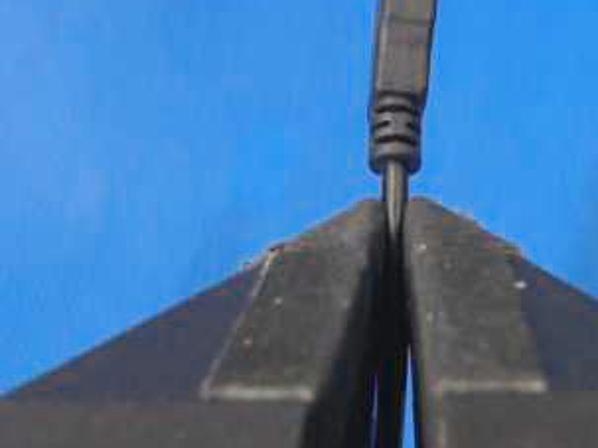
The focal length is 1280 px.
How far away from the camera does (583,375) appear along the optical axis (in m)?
0.09

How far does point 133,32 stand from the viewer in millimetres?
264

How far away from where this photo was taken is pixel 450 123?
0.25 m

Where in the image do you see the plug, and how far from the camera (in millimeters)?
[407,14], 162 millimeters

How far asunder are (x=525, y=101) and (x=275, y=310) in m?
0.16

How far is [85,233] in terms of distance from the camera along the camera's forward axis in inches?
9.64

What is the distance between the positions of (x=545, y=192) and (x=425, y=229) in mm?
117

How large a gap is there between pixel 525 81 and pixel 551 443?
188 mm

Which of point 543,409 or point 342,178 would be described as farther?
point 342,178

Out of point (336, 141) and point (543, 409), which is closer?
point (543, 409)

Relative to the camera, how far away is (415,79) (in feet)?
0.53

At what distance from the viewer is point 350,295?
4.42 inches

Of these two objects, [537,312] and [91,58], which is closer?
[537,312]

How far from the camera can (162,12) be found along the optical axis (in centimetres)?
26.6

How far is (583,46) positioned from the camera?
0.26 metres

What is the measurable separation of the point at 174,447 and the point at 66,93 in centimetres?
19.1

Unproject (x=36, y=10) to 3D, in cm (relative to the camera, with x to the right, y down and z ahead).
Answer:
(-5.4, -4.4, 26.7)

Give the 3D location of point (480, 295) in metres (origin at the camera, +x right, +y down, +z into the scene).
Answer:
(0.015, 0.006, 0.109)
